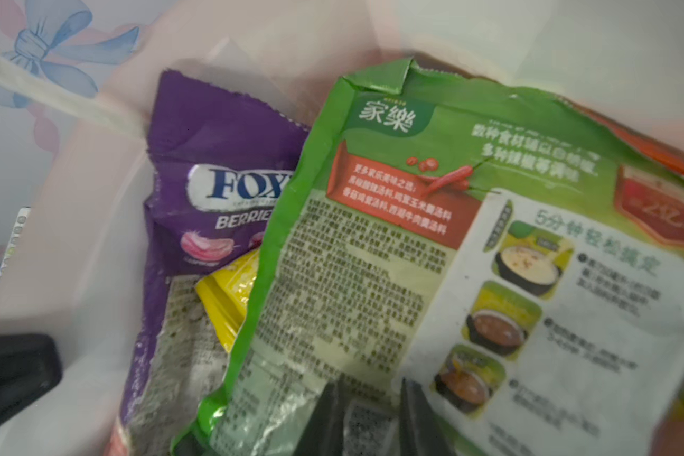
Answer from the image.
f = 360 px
the green snack packet near column 492, row 247 side relative to gripper (left/right): right
forward reach from the jaw tips to the green snack packet near column 492, row 247: 0.02m
the yellow snack near column 224, row 289 left/right of gripper: left
